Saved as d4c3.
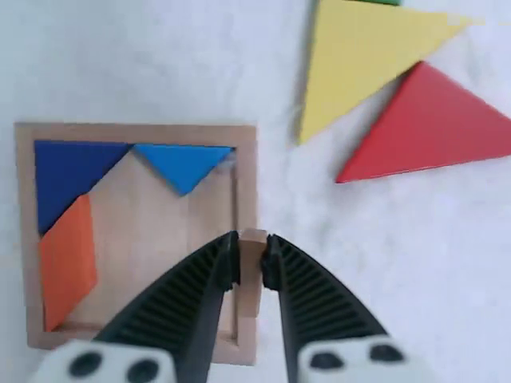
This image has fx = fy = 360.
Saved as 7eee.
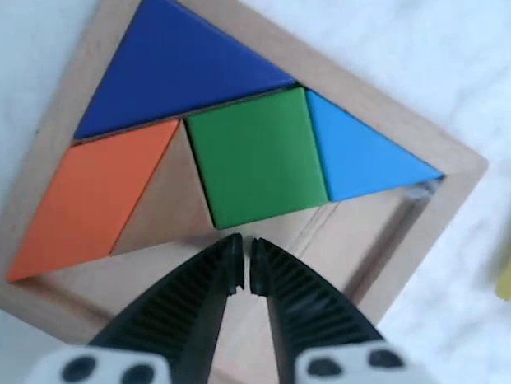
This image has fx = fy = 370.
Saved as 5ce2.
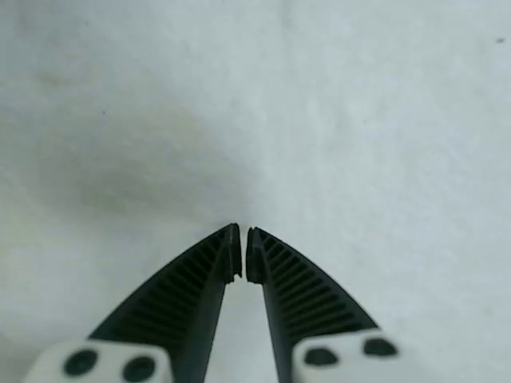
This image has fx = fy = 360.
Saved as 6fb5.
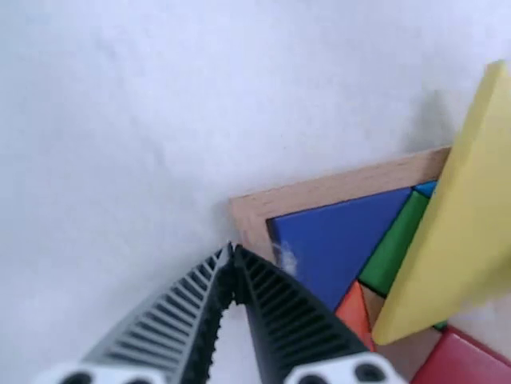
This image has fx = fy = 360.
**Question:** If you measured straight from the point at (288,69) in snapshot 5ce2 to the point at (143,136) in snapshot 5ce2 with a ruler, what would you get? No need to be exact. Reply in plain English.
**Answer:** The segment joining the point at (288,69) in snapshot 5ce2 and the point at (143,136) in snapshot 5ce2 has a length of 0.05 m.

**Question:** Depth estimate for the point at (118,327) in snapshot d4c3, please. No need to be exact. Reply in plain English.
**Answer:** The range from the camera to the point at (118,327) in snapshot d4c3 is 0.08 m.

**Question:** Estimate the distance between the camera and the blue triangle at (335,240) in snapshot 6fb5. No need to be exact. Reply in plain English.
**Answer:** The depth of the blue triangle at (335,240) in snapshot 6fb5 is 0.12 m.

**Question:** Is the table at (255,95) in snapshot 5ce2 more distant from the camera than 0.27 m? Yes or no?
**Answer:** No.

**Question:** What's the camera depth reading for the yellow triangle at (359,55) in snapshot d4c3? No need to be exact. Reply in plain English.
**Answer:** From where the picture was taken, the yellow triangle at (359,55) in snapshot d4c3 is about 0.17 m away.

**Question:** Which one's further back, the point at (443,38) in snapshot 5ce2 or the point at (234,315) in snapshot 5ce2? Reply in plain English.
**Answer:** In terms of distance to the camera, between the point at (443,38) in snapshot 5ce2 and the point at (234,315) in snapshot 5ce2 the larger belongs to the point at (234,315) in snapshot 5ce2.

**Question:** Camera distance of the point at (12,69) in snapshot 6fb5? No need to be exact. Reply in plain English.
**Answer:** The range from the camera to the point at (12,69) in snapshot 6fb5 is 0.11 m.

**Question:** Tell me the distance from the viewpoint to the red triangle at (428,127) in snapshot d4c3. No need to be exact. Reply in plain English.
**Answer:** The depth of the red triangle at (428,127) in snapshot d4c3 is 0.17 m.

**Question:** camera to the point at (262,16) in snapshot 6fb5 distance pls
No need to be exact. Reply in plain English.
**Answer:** In camera coordinates, the point at (262,16) in snapshot 6fb5 has a depth of 0.11 m.

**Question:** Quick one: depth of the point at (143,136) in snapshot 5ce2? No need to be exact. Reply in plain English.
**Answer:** The distance from the camera to the point at (143,136) in snapshot 5ce2 is 0.12 m.

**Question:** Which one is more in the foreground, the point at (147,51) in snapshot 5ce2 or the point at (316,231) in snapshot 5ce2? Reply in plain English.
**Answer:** Looking at the point at (147,51) in snapshot 5ce2 and the point at (316,231) in snapshot 5ce2, what sits nearer the lens is the point at (147,51) in snapshot 5ce2.

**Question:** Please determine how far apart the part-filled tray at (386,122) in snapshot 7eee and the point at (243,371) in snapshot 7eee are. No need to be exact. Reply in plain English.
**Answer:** A string stretched from the part-filled tray at (386,122) in snapshot 7eee to the point at (243,371) in snapshot 7eee would measure 0.10 m.

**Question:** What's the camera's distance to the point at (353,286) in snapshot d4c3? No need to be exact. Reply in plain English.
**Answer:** The depth at the point at (353,286) in snapshot d4c3 is 0.19 m.

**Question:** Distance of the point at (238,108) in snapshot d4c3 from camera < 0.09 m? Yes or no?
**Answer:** No.

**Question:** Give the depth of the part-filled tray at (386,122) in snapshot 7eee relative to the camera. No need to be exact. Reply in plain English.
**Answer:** The distance from the camera to the part-filled tray at (386,122) in snapshot 7eee is 0.12 m.

